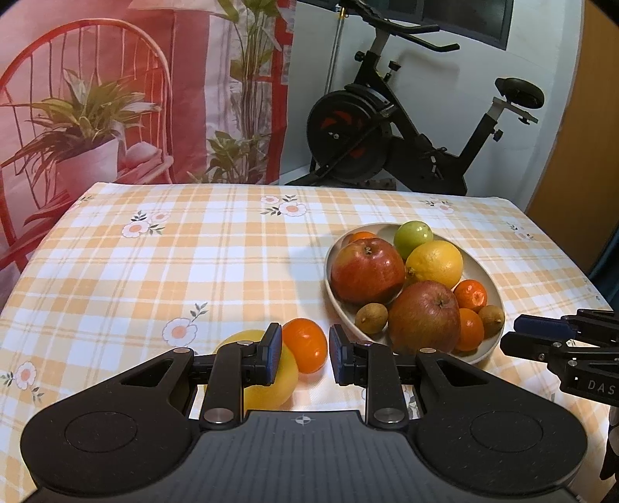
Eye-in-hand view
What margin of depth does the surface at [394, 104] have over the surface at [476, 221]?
Approximately 65.4 cm.
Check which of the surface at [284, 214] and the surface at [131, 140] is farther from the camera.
The surface at [131, 140] is the more distant one.
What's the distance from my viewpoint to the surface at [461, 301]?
24.9 cm.
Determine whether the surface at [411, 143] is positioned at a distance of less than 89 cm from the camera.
no
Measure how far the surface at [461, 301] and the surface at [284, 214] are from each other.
It comes to 24.1 cm.
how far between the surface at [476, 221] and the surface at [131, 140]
Best guess: 67.3 cm.
